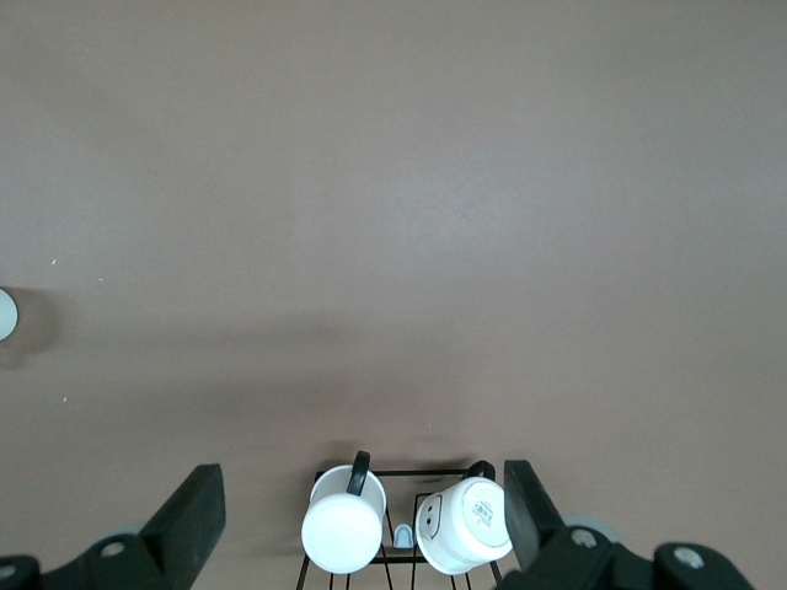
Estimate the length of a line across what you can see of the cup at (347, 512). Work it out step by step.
Real size ≈ 8.1 cm
Edges: (309, 508), (383, 516)
Size in the image = sqrt((383 - 309)^2 + (516 - 508)^2) = 74 px
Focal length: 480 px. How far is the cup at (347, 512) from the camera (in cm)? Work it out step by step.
Distance from the camera = focal length * real size / size in the image = 480 * 8.1 / 74 = 52.5 cm
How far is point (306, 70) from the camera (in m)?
0.611
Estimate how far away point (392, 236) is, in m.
0.633
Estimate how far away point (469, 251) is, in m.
0.637
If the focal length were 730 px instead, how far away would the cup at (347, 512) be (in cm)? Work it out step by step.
Distance from the camera = focal length * real size / size in the image = 730 * 8.1 / 74 = 79.9 cm
